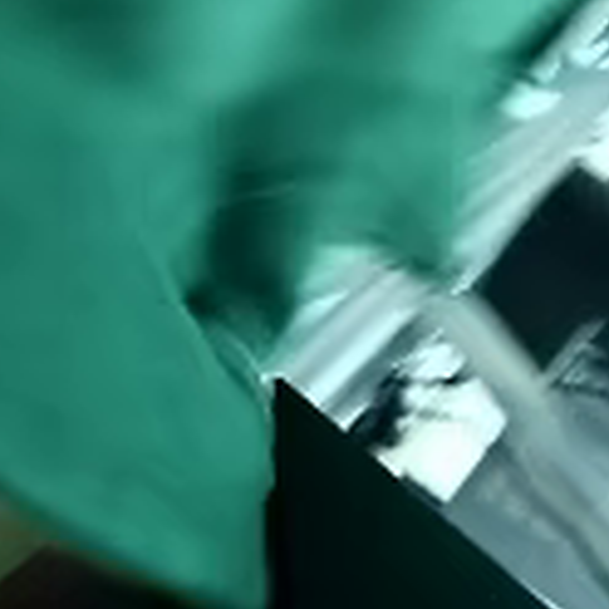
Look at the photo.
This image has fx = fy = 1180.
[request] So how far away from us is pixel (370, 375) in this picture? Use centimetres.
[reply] about 68.6 cm
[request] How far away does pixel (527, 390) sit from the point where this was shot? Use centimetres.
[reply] about 53.9 cm
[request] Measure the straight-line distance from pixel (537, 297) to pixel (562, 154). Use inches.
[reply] about 3.3 in
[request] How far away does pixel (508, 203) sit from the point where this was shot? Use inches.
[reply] about 25.0 in
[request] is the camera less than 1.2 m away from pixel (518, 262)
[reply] yes
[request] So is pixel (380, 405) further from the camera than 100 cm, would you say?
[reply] no
